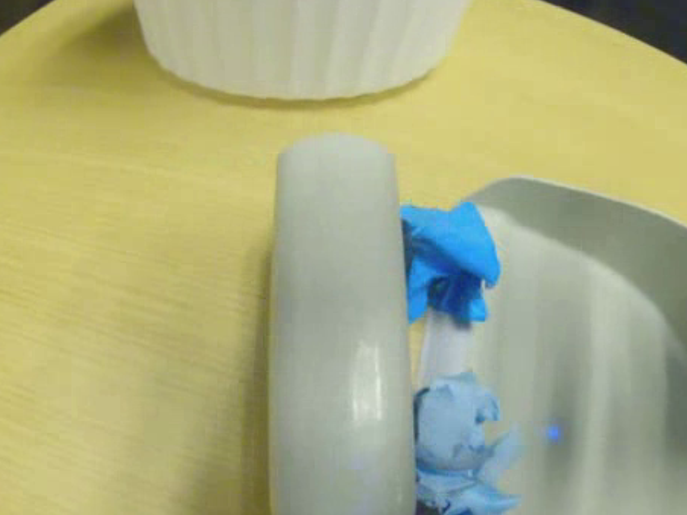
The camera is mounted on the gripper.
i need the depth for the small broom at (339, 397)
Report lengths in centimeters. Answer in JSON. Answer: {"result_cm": 9.6}
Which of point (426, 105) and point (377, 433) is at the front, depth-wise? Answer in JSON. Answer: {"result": "point (377, 433)"}
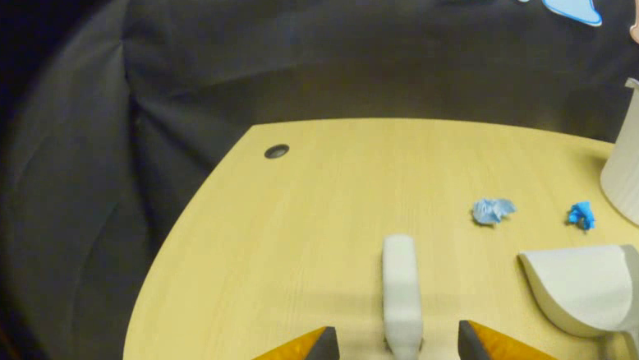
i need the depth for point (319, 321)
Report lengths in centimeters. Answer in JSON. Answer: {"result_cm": 21.9}
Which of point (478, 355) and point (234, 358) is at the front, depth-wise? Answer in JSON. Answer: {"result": "point (478, 355)"}
